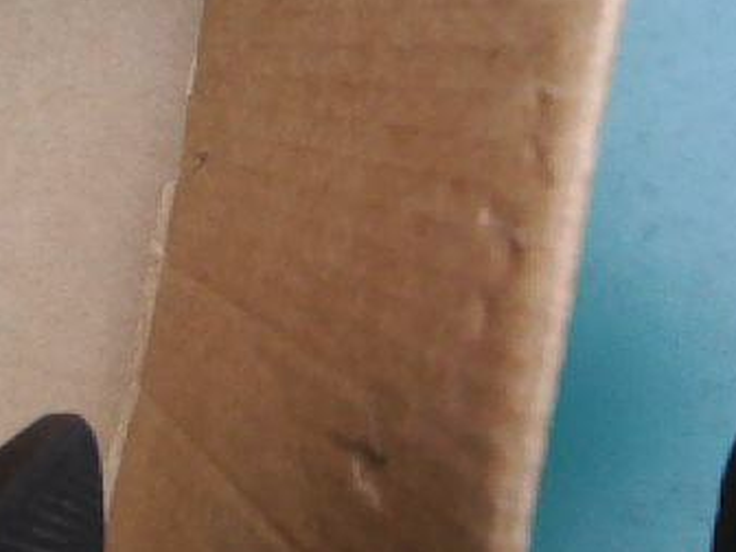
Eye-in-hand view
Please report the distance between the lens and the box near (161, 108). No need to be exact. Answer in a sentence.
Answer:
Its depth is about 20 cm.
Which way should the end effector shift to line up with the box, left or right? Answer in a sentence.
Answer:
For the box, it's left.
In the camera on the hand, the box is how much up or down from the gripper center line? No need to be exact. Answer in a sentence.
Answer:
Move 2 cm up.
